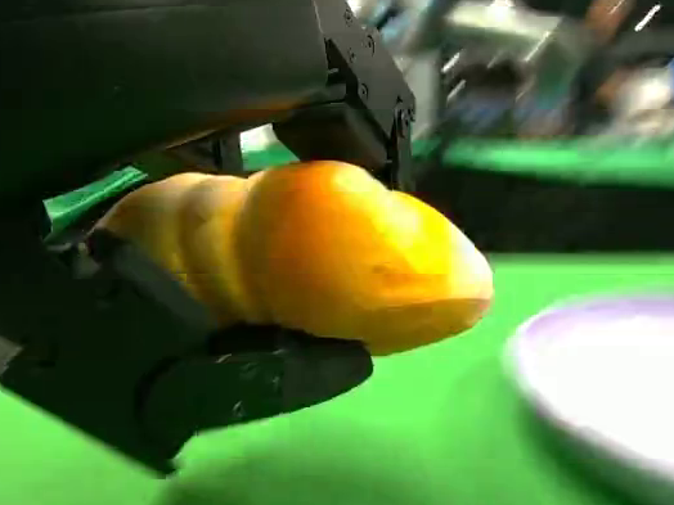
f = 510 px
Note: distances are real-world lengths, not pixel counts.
Q1. For the log: distance between pixel (458, 404) and pixel (453, 420)?
A1. Measured in 3D, the distance from pixel (458, 404) to pixel (453, 420) is 14 mm.

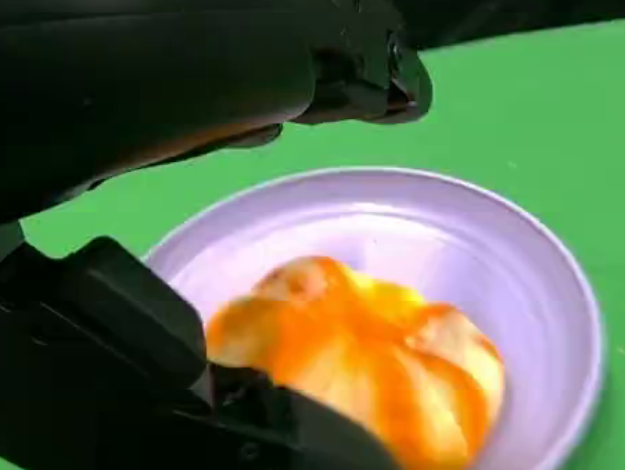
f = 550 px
Q2. For the log: distance between pixel (191, 247) and the pale lilac plate at (539, 271)?
A2. Measured in 3D, the distance from pixel (191, 247) to the pale lilac plate at (539, 271) is 165 mm.

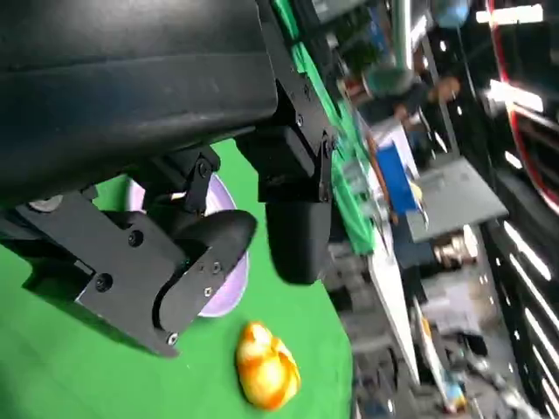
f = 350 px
Q3. For the log: distance between the roll at (267, 364) and pixel (362, 171)?
A3. Measured in 3D, the distance from the roll at (267, 364) to pixel (362, 171) is 830 mm.

